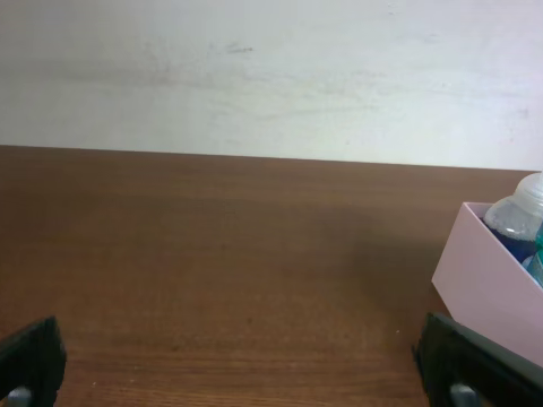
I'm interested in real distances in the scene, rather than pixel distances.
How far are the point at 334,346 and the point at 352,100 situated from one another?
40.3 centimetres

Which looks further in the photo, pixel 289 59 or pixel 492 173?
pixel 492 173

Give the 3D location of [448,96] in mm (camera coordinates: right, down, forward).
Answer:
(272, -165, 585)

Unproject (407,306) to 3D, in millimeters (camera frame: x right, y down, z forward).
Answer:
(126, 96, 350)

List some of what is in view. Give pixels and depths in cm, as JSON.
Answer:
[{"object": "box wall", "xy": [498, 288], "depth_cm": 28.2}]

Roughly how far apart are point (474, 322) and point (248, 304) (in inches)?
7.44

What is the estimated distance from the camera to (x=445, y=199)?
1.777 ft

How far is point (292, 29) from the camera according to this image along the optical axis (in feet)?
1.742

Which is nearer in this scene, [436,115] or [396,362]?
[396,362]

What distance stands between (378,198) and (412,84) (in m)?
0.190

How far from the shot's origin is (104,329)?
11.64 inches

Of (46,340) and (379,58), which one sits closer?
(46,340)

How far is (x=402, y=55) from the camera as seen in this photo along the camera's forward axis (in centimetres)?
55.3

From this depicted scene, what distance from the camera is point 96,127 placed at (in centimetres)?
59.5

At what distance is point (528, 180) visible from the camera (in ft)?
0.976

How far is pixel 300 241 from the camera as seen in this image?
426mm

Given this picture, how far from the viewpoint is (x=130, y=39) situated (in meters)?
0.530

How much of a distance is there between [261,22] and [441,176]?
1.209ft
